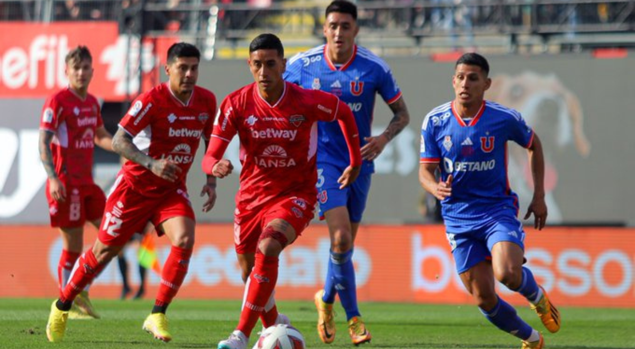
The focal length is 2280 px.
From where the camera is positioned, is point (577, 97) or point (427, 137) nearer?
point (427, 137)

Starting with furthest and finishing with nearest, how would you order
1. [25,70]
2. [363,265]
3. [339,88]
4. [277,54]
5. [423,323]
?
[25,70] > [363,265] > [423,323] > [339,88] > [277,54]

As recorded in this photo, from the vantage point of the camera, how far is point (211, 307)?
30.7 metres

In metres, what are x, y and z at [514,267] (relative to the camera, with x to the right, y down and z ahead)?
(1.46, 0.70, 16.95)

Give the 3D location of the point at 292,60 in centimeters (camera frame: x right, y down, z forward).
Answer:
(-23, -106, 2114)

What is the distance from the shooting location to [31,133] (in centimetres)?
4503

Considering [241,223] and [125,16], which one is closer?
[241,223]

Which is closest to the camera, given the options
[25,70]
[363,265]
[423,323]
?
[423,323]

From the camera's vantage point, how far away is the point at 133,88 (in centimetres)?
4297

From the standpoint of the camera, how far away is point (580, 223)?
38687 mm

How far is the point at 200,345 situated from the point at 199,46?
2495 cm

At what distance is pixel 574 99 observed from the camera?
38750 millimetres

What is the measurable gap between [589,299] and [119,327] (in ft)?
45.0

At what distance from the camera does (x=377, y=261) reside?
119ft

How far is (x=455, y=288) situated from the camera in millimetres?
35187

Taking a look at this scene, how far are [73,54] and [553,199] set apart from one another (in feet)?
54.1

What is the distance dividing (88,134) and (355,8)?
4.56 metres

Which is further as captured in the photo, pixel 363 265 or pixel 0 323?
pixel 363 265

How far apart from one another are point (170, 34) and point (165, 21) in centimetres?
63

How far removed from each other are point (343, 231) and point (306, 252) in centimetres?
1726

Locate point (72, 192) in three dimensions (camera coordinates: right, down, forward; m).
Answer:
(-2.62, 0.19, 24.31)

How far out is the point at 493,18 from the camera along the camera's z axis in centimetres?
4072

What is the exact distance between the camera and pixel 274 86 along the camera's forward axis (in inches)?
656
